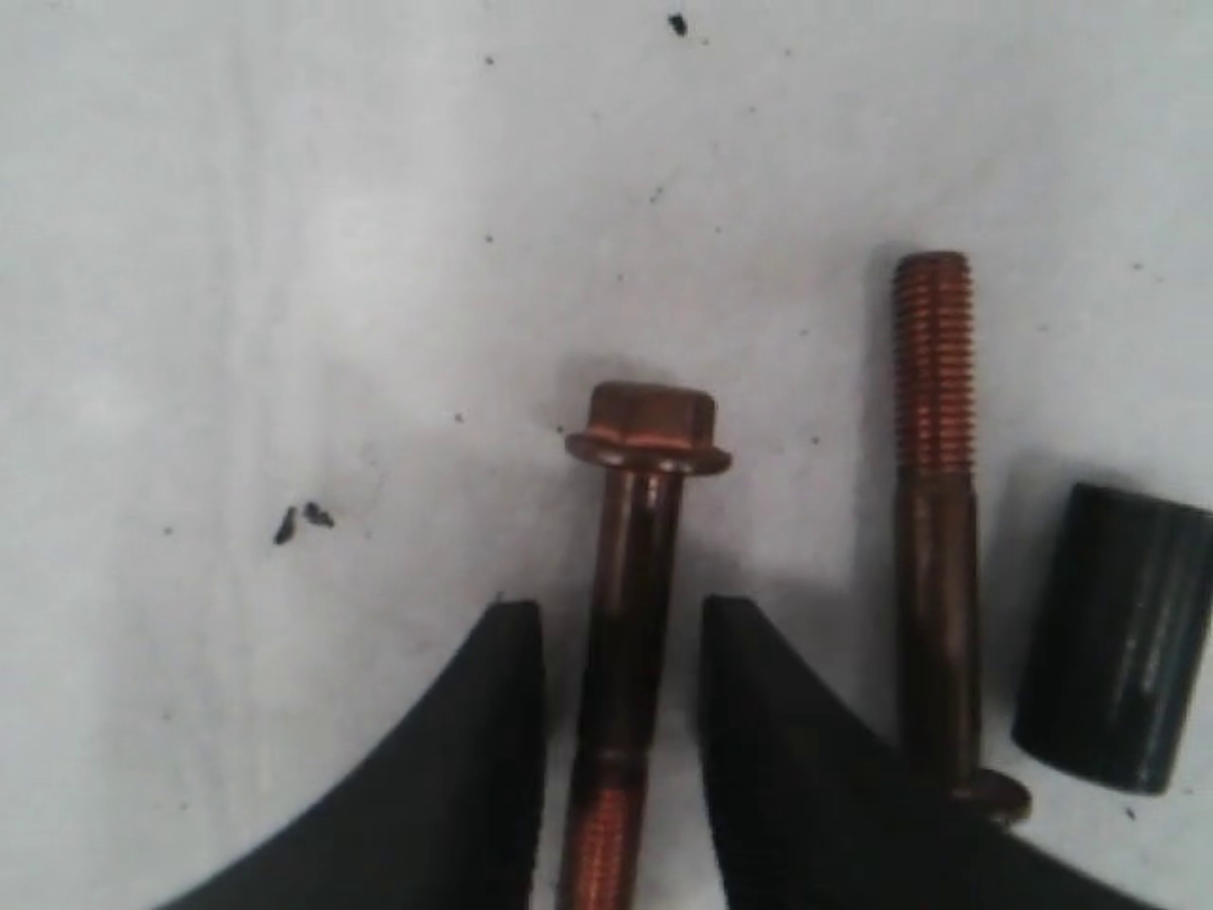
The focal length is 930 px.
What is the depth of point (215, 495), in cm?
12.5
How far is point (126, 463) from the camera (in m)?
0.12
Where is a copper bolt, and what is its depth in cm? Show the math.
Position in the image: (635, 624)
Edges: (641, 828), (649, 385)
Apparent span = sqrt((649 - 641)^2 + (828 - 385)^2) = 443 px
Physical span: about 5.6 cm
Depth = focal length * physical span / apparent span = 930 * 5.6 / 443 = 11.8 cm
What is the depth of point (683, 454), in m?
0.11
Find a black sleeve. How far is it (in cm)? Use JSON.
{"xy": [1119, 636], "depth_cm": 11.1}
